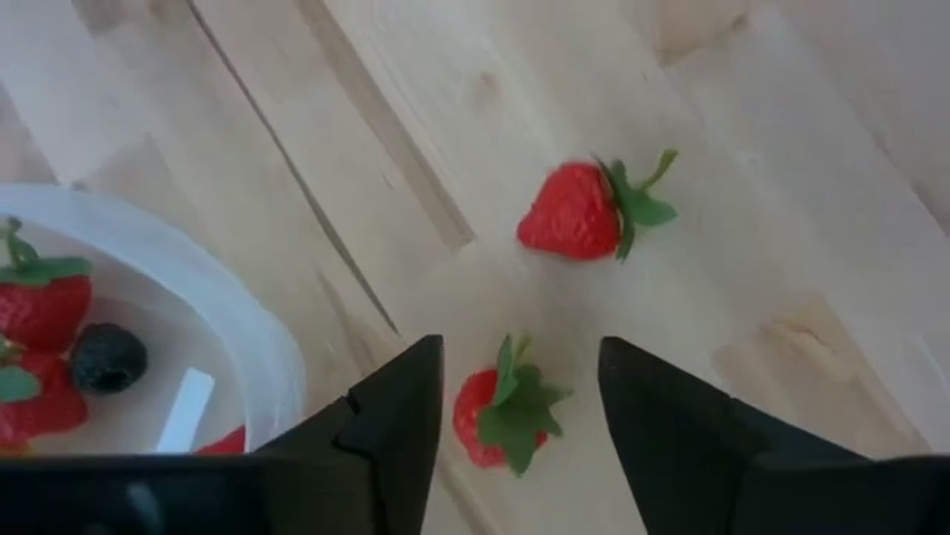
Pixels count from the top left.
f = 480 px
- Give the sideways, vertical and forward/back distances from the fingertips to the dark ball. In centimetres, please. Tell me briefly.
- Should be 14.0 cm to the left, 3.0 cm down and 5.0 cm forward.
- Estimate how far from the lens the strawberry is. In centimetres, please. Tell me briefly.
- That's 14.1 cm.
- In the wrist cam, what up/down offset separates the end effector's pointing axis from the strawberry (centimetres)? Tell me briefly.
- Around 3.4 cm down, I think.
